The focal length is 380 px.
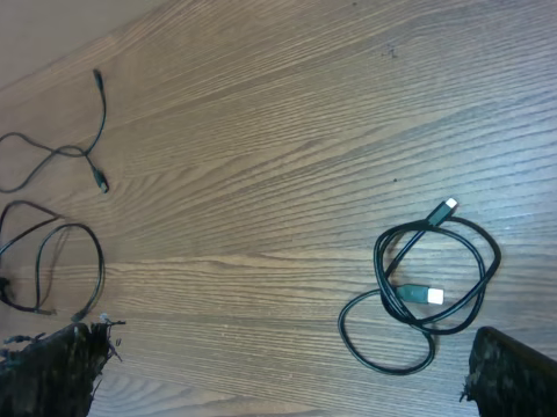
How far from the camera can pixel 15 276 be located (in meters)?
0.71

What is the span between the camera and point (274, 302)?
420mm

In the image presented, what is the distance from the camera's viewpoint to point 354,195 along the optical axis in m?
0.38

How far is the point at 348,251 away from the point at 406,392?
139mm

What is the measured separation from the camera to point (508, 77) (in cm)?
31.7

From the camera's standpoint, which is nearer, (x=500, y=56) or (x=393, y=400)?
(x=500, y=56)

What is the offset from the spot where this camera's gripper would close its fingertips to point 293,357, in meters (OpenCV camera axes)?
(0.013, 0.126, 0.309)

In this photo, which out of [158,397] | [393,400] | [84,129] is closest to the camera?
[393,400]

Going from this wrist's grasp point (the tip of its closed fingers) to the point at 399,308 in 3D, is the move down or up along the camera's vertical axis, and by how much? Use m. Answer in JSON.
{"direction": "down", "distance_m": 0.051}

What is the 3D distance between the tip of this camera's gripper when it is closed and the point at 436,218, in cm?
27.2

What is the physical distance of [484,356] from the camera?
0.09 metres

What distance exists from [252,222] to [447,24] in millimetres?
285

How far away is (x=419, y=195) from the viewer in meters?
0.35

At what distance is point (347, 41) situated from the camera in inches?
15.68

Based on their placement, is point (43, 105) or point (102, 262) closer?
point (102, 262)

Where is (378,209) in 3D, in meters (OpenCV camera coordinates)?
(0.099, 0.001, 0.368)

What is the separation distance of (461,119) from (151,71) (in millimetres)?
434

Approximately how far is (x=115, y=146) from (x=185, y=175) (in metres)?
0.16

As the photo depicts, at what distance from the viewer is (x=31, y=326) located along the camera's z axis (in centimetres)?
66.9

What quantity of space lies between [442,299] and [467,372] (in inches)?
2.49

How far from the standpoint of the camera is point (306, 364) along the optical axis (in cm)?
39.5

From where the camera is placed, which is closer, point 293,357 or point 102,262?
point 293,357

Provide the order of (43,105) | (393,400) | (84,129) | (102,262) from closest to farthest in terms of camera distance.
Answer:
(393,400) → (102,262) → (84,129) → (43,105)

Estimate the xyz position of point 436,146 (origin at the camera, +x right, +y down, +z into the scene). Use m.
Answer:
(0.147, -0.058, 0.344)

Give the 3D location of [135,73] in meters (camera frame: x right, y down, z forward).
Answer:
(-0.218, -0.206, 0.575)

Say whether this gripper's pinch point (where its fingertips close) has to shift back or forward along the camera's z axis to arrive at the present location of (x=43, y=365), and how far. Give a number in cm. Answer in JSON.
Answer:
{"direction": "back", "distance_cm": 2.2}

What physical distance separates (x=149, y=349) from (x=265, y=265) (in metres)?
0.22
